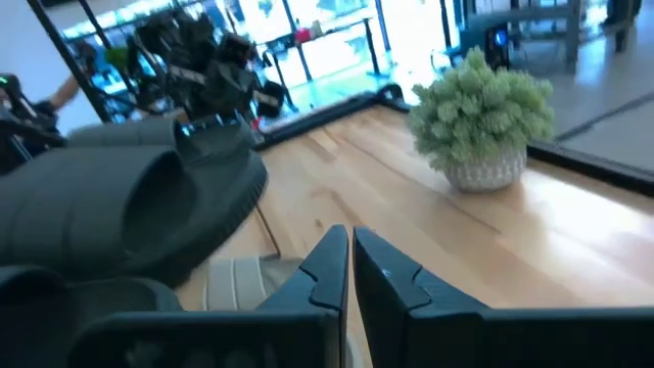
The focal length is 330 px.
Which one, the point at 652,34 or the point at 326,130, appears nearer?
the point at 326,130

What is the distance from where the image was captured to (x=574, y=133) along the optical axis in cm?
218.9

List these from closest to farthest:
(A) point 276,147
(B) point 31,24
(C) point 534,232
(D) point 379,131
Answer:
(C) point 534,232 → (D) point 379,131 → (A) point 276,147 → (B) point 31,24

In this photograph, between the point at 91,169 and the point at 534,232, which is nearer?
the point at 91,169

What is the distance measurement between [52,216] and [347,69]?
14.785 feet

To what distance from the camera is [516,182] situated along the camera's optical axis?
389 millimetres

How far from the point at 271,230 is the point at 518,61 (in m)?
4.113

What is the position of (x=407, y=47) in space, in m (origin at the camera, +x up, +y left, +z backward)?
(1.769, -1.093, -4.369)

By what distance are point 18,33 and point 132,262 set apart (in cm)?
395.9

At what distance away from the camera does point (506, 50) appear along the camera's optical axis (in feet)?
10.976

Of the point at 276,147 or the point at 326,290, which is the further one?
the point at 276,147

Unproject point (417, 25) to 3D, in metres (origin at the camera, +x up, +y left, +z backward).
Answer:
(1.993, -1.184, -4.206)

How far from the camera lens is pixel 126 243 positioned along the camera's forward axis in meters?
0.138

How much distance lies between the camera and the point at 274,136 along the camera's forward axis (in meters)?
0.773

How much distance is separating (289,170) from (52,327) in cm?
50.4

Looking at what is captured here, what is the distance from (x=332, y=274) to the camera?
0.231 feet

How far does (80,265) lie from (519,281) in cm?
29.9

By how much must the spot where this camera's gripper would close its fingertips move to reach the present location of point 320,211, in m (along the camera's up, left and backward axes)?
(-0.022, 0.016, -0.349)

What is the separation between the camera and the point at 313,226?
0.430m

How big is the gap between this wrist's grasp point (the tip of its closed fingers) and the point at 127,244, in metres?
0.097

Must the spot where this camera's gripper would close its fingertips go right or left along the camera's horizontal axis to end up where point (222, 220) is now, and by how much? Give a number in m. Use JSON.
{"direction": "left", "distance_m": 0.058}

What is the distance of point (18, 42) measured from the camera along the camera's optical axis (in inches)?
112.89

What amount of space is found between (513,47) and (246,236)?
4156mm

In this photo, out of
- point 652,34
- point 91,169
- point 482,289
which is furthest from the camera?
point 652,34

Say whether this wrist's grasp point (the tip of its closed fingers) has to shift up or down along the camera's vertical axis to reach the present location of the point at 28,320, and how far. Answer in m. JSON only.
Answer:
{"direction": "down", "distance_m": 0.031}

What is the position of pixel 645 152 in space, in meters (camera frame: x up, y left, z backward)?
(0.159, -1.783, -1.827)

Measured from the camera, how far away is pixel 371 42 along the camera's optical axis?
4.354m
